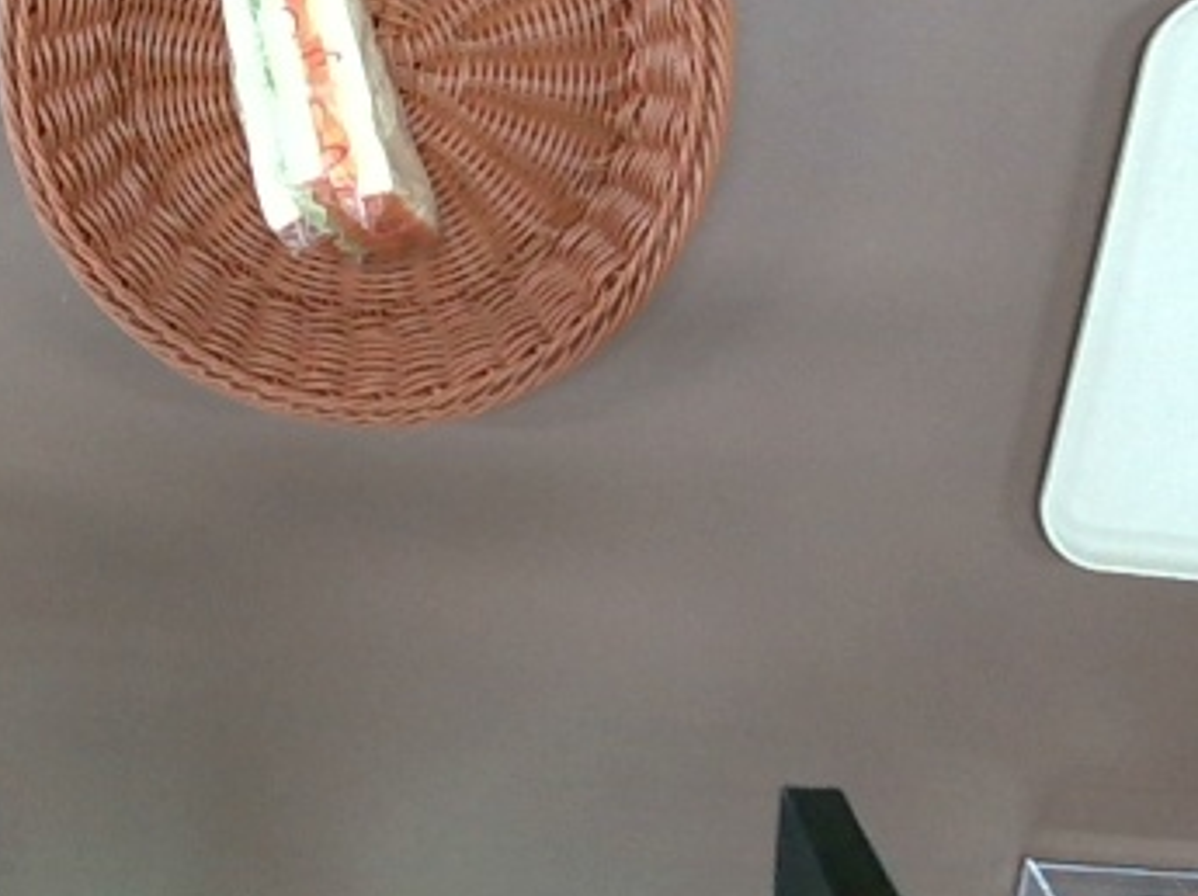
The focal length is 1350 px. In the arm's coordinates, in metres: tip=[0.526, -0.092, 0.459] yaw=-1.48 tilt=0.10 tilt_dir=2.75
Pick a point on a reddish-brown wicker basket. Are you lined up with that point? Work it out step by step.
Reddish-brown wicker basket: at (571, 241)
Where the gripper would land: (504, 239)
Offset right in the picture ≈ 0.029 m
Offset up in the picture ≈ 0.000 m
Picture right, in the arm's axes = (cos(yaw), sin(yaw)) = (cos(-1.48), sin(-1.48)) = (0.091, -0.996)
Picture up, in the arm's axes = (-sin(yaw), cos(yaw)) = (0.996, 0.091)
Move = offset right × picture right + offset up × picture up = 0.029 × (0.091, -0.996) + 0.000 × (0.996, 0.091) = (0.003, -0.029) m
Goal = tip + move = (0.526, -0.092) + (0.003, -0.029) = (0.529, -0.121) m
Length of the move = √(0.003² + (-0.029)²) = 0.029 m
Lined up (within 0.02 m)? 0.029 ≥ 0.02, so no
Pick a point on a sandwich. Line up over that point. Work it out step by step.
Sandwich: at (321, 81)
Where the gripper would land: (504, 239)
Offset right in the picture ≈ -0.064 m
Offset up in the picture ≈ 0.073 m
Picture right, in the arm's axes = (cos(yaw), sin(yaw)) = (cos(-1.48), sin(-1.48)) = (0.091, -0.996)
Picture up, in the arm's axes = (-sin(yaw), cos(yaw)) = (0.996, 0.091)
Move = offset right × picture right + offset up × picture up = -0.064 × (0.091, -0.996) + 0.073 × (0.996, 0.091) = (0.067, 0.070) m
Goal = tip + move = (0.526, -0.092) + (0.067, 0.070) = (0.593, -0.022) m
Length of the move = √(0.067² + 0.070²) = 0.097 m
Lined up before the move (within 0.02 m)? 0.097 ≥ 0.02, so no
